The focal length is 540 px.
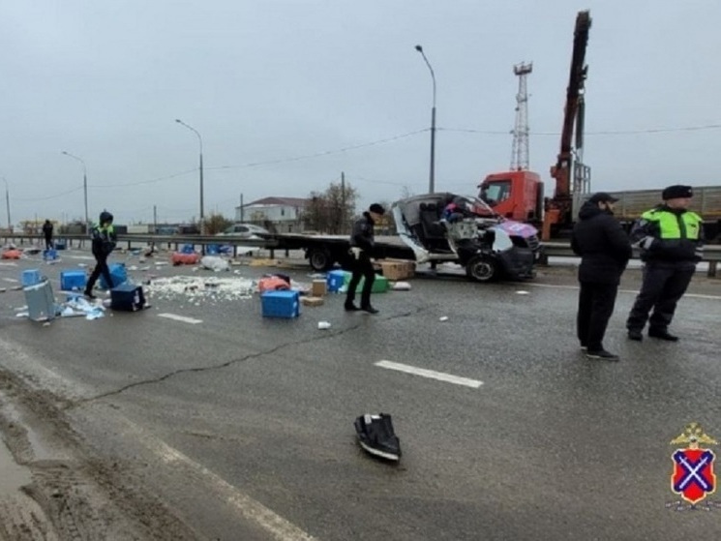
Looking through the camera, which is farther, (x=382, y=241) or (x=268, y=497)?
(x=382, y=241)

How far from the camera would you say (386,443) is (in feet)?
11.6

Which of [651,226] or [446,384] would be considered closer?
[446,384]

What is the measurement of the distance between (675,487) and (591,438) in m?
0.72

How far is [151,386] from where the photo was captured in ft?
16.4

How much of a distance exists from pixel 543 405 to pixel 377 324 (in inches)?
144

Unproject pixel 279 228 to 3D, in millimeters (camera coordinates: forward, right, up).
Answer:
(52181, -7874, 4030)

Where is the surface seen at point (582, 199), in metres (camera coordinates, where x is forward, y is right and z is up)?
(19.07, 7.84, 2.50)

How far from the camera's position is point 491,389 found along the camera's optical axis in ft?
15.8

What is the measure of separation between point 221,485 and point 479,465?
157 cm

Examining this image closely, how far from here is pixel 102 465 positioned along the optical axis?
11.2ft

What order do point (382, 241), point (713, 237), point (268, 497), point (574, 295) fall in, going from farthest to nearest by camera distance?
1. point (713, 237)
2. point (382, 241)
3. point (574, 295)
4. point (268, 497)

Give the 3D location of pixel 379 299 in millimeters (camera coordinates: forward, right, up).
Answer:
(10258, 369, -553)

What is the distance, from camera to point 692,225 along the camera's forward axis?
21.1ft

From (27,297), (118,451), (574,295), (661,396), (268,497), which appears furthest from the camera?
(574,295)

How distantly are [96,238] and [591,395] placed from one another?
10.3m

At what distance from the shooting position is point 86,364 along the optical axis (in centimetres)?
586

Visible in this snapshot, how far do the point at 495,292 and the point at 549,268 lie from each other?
562 centimetres

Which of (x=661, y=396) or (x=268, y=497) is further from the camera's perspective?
(x=661, y=396)

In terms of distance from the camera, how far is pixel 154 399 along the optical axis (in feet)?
15.3

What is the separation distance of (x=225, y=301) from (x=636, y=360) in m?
7.05

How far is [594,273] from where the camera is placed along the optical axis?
585 centimetres

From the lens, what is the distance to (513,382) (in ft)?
16.3
